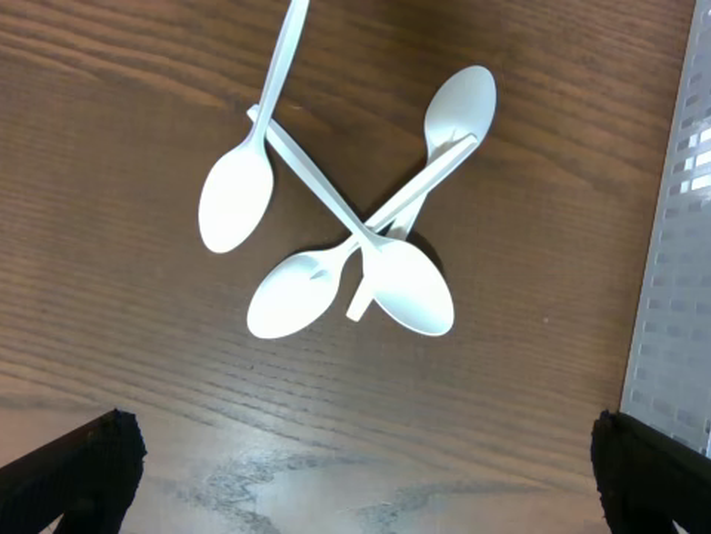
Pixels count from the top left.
- Looking at the image, how far left or right of the fingertips is the white plastic spoon at (294,297)?
- left by 0.037 m
- Approach-axis distance from fingertips to the white plastic spoon at (294,297), please.
- 0.166 m
